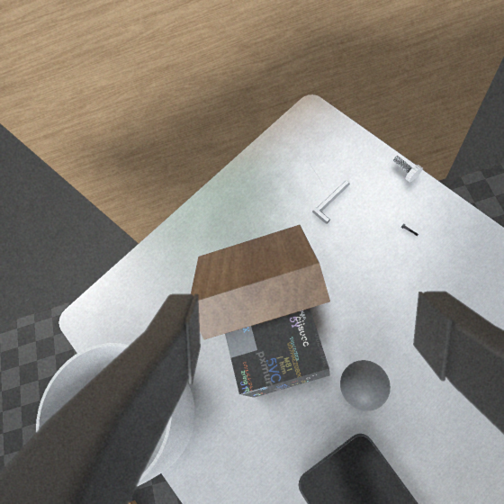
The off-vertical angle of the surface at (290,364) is 90°.
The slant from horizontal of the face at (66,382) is 89°.
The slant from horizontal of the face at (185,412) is 87°.
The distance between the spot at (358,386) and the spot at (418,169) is 0.229m.
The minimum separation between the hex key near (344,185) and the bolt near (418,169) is 0.051m.
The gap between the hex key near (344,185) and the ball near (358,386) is 0.147m.
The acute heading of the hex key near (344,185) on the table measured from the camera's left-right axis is 43°.
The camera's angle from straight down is 23°.
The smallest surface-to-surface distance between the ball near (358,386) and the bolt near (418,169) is 0.194m.
